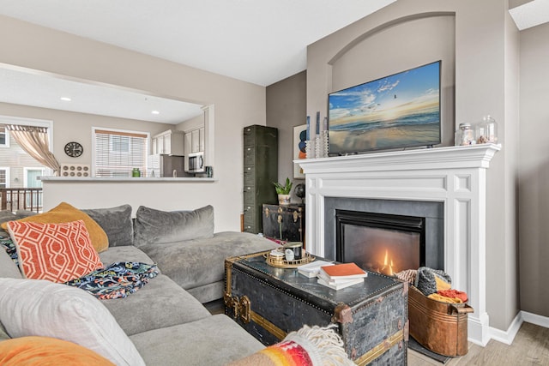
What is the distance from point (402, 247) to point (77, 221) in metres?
2.61

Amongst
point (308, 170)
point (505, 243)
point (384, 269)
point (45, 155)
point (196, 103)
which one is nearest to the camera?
point (505, 243)

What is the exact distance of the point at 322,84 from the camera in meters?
3.28

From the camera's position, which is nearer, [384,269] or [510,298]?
[510,298]

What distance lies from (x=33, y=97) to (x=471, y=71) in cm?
654

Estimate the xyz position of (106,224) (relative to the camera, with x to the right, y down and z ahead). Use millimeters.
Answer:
(-1491, 366, 2521)

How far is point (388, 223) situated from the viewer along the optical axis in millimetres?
2566

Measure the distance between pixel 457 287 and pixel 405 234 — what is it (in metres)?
0.55

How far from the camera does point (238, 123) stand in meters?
4.62

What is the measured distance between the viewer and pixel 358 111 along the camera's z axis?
280 centimetres

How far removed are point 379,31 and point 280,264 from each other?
2.51 m

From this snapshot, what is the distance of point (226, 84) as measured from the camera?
14.7 ft

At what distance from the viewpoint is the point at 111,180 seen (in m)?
3.46

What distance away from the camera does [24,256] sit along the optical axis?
5.24 feet

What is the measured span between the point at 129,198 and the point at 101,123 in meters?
3.88

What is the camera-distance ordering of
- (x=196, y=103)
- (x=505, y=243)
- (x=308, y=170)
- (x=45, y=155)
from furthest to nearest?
(x=45, y=155)
(x=196, y=103)
(x=308, y=170)
(x=505, y=243)

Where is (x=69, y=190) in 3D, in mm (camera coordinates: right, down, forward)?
(-2324, 87, 3207)

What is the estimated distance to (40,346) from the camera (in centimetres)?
52

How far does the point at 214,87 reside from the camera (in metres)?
4.34

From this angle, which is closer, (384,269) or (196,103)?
(384,269)

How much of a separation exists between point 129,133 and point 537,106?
7393 millimetres

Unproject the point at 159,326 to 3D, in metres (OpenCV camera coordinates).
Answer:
(-0.52, 0.64, 1.27)

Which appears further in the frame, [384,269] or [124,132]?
[124,132]
